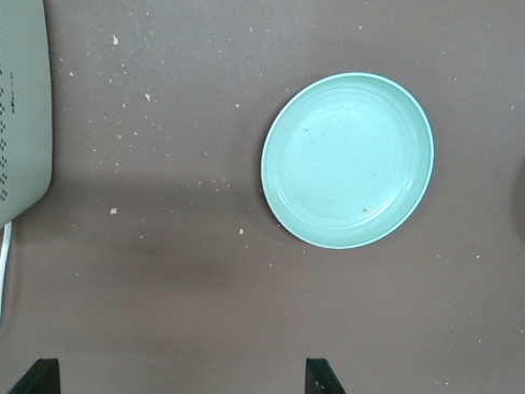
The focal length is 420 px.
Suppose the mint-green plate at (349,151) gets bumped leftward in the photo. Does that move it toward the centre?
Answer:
Yes
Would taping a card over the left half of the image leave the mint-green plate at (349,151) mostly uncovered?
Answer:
Yes
